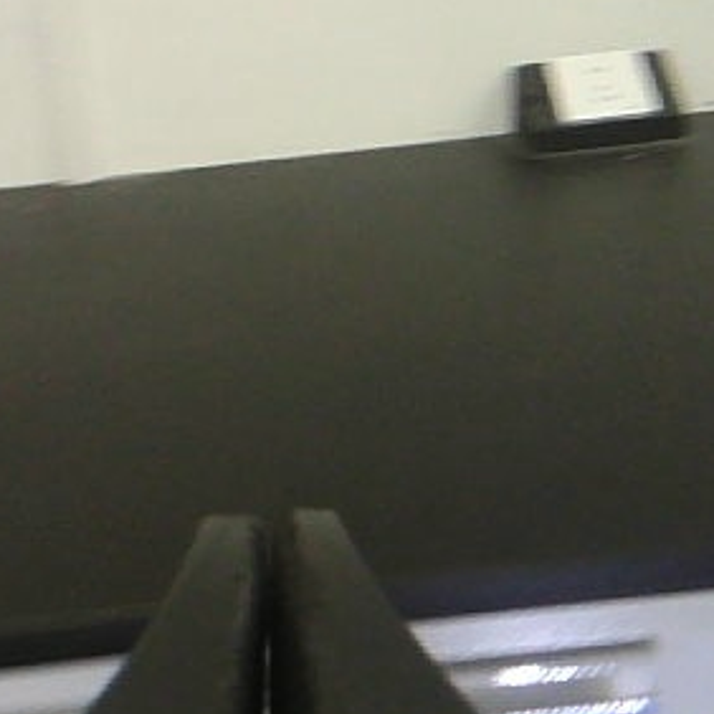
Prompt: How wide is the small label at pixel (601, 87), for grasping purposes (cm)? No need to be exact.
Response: 10 cm.

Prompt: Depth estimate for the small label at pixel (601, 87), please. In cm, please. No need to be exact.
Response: 116 cm.

